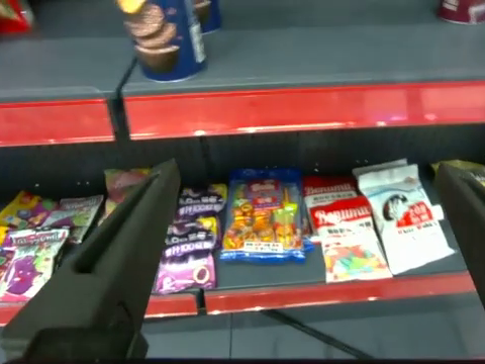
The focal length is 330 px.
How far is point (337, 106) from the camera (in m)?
0.321
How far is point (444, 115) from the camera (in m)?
0.331
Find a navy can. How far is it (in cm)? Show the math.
Pixel: (162, 23)
Opposite edges: (135, 44), (199, 24)
Apparent size = sqrt((199 - 135)^2 + (44 - 24)^2) = 67 px
True size: about 6.1 cm
Depth = focal length * true size / apparent size = 330 * 6.1 / 67 = 30.0 cm
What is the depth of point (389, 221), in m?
0.662
